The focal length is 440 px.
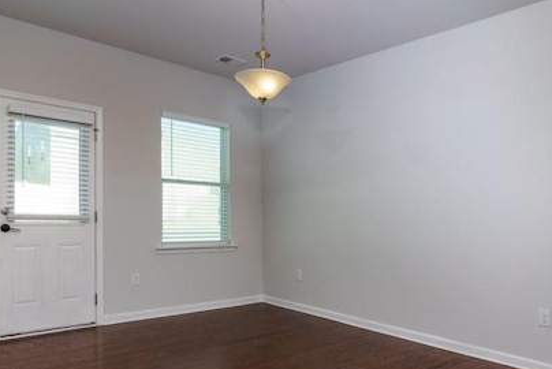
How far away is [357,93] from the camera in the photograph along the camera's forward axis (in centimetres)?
451

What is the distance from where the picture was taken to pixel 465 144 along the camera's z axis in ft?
11.9

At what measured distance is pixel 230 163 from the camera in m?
5.26

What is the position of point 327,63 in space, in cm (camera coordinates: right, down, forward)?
(53, -125, 470)

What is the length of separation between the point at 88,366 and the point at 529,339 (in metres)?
3.21

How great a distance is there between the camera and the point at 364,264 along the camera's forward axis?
14.1ft

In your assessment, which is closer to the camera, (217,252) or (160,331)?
(160,331)

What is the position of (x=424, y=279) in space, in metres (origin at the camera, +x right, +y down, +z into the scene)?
(1.31, 0.84, 3.81)

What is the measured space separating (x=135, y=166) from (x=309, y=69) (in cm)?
213

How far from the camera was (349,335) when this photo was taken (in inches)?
155

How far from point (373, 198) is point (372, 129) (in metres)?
0.68

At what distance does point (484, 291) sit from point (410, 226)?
0.83m

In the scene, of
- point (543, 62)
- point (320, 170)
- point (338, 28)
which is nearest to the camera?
point (543, 62)

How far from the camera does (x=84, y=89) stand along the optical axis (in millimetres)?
4226

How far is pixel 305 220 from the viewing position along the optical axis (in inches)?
194

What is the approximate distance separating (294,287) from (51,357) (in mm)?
2653

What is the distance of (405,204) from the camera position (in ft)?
13.1

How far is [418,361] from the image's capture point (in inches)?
127

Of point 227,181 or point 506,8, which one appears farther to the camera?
point 227,181

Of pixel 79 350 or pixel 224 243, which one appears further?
pixel 224 243

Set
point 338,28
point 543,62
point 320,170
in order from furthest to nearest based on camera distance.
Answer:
1. point 320,170
2. point 338,28
3. point 543,62

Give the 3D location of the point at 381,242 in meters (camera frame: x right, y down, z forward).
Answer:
(1.01, 0.56, 4.16)

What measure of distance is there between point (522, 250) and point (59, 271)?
391 centimetres
